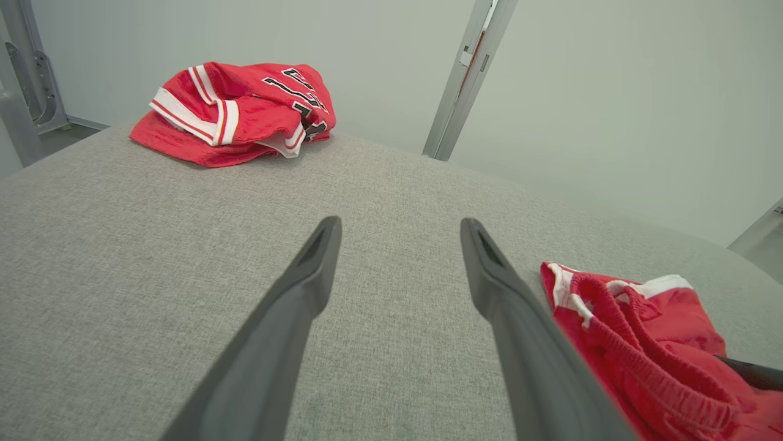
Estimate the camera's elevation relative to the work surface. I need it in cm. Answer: 18.3
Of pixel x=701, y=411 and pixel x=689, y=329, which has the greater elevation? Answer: pixel x=701, y=411
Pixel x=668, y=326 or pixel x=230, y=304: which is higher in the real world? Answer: pixel x=668, y=326
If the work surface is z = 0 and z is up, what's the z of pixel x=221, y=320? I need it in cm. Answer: 0.0
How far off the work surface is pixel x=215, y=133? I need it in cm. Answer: 2.5
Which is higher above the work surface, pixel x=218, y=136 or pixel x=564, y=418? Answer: pixel x=564, y=418
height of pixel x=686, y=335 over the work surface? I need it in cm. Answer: 2.9
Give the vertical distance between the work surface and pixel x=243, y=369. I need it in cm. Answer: 12.0
